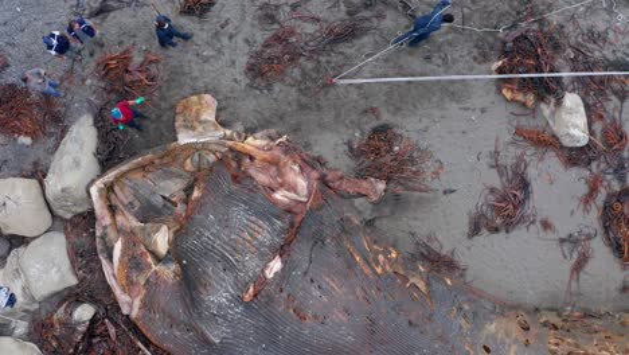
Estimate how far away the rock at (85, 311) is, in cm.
804.7
